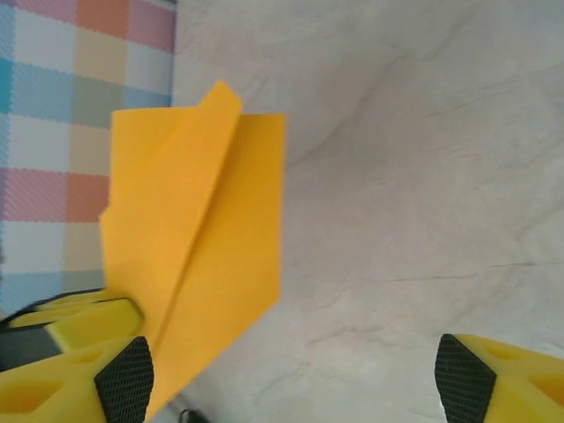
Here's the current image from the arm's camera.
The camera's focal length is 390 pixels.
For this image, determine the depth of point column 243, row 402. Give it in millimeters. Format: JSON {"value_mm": 490}
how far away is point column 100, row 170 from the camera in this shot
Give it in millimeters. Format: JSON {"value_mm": 718}
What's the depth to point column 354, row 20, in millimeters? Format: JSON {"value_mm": 360}
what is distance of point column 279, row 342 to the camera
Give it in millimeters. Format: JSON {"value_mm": 435}
